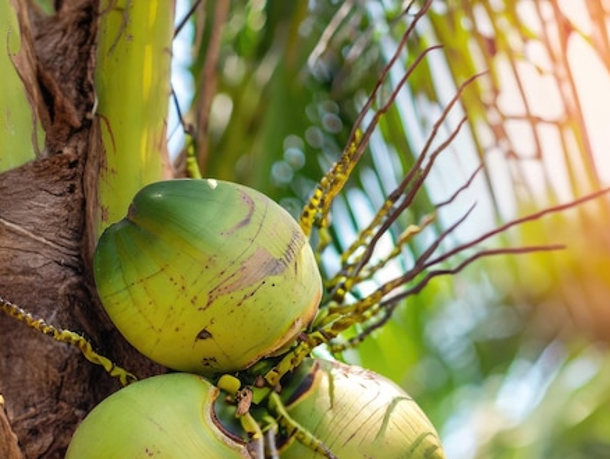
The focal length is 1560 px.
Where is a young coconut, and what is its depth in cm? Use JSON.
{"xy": [205, 276], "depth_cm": 135.2}
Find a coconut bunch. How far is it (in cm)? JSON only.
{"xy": [238, 405], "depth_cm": 139.4}
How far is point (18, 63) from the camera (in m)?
1.553
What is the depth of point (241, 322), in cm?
136.1
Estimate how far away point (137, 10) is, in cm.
157.1
